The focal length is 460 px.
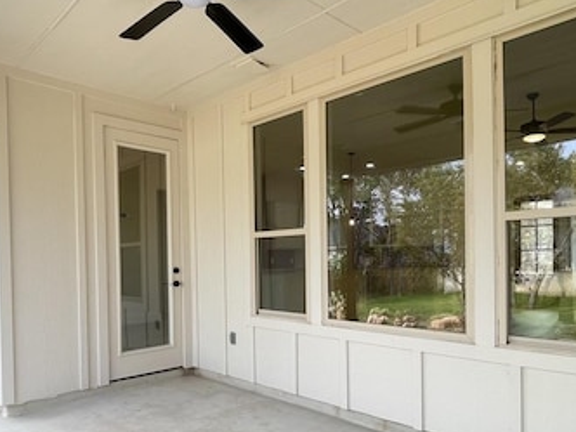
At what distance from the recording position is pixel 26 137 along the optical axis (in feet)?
13.1

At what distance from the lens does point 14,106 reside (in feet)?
13.0

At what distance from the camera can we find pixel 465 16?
9.90 feet

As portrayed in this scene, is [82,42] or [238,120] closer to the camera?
[82,42]

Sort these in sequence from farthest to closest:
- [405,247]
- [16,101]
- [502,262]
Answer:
[16,101] > [405,247] > [502,262]

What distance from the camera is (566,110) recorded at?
266cm

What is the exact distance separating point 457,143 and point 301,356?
81.7 inches

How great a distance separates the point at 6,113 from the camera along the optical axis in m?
3.89

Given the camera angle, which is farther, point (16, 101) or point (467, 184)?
point (16, 101)

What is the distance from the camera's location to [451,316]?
9.94 feet

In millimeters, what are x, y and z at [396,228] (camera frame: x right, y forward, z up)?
(795, 3433, -112)

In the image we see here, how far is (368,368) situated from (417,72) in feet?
6.98

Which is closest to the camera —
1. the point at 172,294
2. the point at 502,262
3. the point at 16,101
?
the point at 502,262

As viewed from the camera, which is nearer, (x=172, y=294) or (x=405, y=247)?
(x=405, y=247)

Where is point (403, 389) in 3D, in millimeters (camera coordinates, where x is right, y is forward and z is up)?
(798, 3113, -1218)

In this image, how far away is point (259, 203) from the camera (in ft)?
14.3

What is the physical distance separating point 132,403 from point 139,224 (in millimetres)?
1748

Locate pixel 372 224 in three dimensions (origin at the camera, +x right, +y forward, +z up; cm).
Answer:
(64, 358, -9)

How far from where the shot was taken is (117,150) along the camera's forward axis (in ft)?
15.0

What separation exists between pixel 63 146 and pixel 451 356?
364 centimetres

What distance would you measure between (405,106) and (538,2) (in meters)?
0.99

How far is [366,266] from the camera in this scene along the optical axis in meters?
3.58

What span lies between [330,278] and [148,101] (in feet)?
8.58
